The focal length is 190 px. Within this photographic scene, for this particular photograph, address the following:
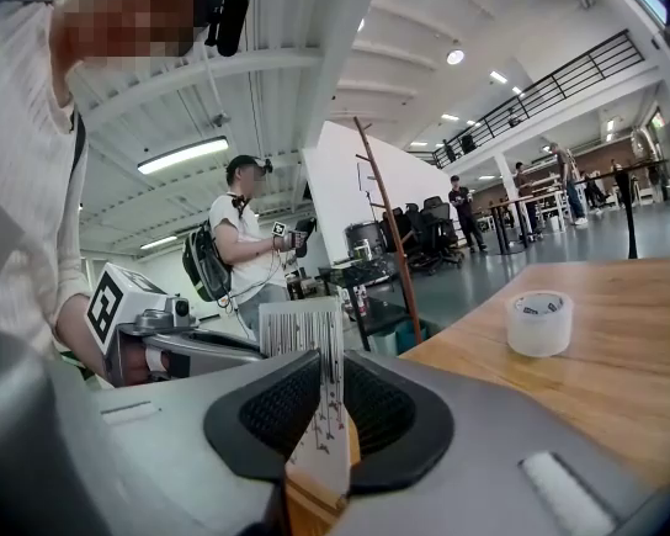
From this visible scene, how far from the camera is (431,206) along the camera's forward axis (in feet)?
8.858

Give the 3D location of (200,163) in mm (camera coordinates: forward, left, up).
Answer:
(2228, 2069, 1586)

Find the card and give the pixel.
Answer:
[302, 329]

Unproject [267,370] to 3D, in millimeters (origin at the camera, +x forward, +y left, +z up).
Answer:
(75, 29, -45)

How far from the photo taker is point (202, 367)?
0.369ft

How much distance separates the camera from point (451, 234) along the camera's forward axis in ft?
8.893

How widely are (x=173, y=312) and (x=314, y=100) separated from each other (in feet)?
7.532

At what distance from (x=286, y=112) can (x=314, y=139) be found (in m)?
0.562

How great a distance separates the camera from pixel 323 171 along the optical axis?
2.606 m

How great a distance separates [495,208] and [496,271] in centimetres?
121.1

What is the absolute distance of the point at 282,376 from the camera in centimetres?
7.3

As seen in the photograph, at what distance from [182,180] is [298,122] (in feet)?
7.067

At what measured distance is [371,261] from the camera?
53.06 inches

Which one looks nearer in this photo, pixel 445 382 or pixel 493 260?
pixel 445 382

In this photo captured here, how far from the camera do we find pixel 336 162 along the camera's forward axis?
2748 mm

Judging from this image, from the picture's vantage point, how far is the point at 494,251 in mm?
2554

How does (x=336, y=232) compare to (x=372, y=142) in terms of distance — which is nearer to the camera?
(x=336, y=232)

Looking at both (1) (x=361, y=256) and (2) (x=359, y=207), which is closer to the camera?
(1) (x=361, y=256)
